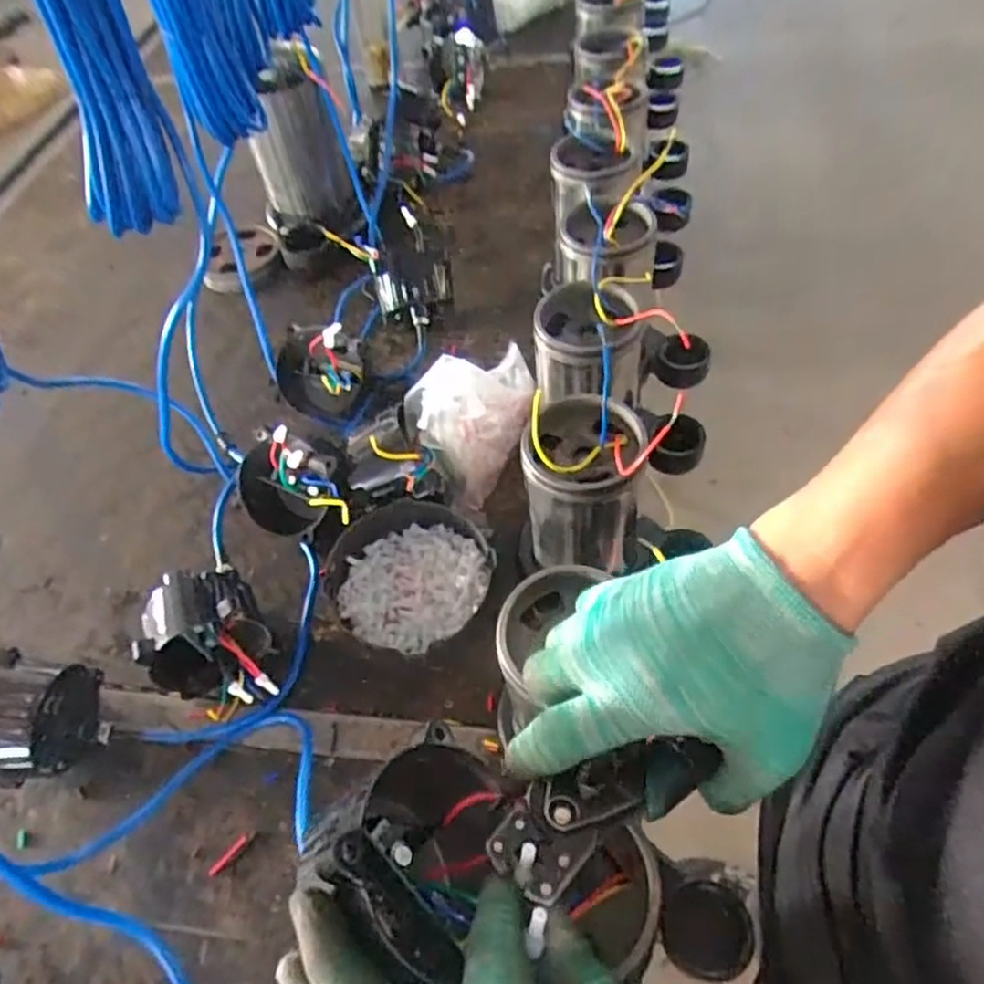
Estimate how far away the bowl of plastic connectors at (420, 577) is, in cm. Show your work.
Endpoints: (324, 570), (494, 570)
Physical span ≈ 15.6 cm
Span in the image = 494 - 324 = 170 px
Focal length ≈ 680 px
Depth = focal length · physical span / span in the image = 680 · 15.6 / 170 = 62.4 cm
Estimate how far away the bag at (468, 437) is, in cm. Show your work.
Endpoints: (466, 359), (466, 511)
Physical span ≈ 15.3 cm
Span in the image = 511 - 359 = 152 px
Depth = focal length · physical span / span in the image = 680 · 15.3 / 152 = 68.4 cm
